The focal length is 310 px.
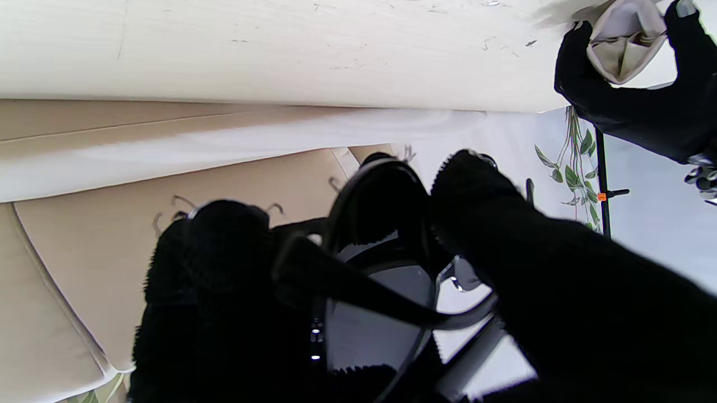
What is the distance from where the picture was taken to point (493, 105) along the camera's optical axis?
68.0 cm

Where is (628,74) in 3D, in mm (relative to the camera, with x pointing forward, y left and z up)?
(273, -256, 114)

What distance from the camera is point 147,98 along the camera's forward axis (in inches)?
14.14

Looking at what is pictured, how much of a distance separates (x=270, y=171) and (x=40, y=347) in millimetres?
307

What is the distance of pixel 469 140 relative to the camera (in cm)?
68.1

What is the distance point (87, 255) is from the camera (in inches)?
12.90

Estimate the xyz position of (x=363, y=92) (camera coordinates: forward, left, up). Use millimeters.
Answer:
(459, -26, 162)

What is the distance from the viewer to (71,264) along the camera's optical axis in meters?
0.320

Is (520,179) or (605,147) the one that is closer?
(520,179)

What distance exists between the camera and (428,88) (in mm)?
489

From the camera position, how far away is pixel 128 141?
0.358 m

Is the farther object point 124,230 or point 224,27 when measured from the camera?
point 124,230

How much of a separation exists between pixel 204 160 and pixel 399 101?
339 mm

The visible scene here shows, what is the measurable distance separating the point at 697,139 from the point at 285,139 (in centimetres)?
44.1

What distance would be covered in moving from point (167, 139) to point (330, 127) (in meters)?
0.236

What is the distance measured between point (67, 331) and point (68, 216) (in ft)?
0.394

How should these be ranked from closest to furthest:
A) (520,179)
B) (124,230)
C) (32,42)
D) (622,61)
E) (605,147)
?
(32,42), (622,61), (124,230), (520,179), (605,147)

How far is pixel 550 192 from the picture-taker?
0.803 meters

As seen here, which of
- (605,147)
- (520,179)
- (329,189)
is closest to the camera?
(329,189)

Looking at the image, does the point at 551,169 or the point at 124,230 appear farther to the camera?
the point at 551,169

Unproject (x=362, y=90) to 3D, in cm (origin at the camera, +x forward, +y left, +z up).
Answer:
(45.1, -2.4, 16.2)

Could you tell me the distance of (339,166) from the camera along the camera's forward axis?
497 mm

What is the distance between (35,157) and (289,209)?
0.280 metres
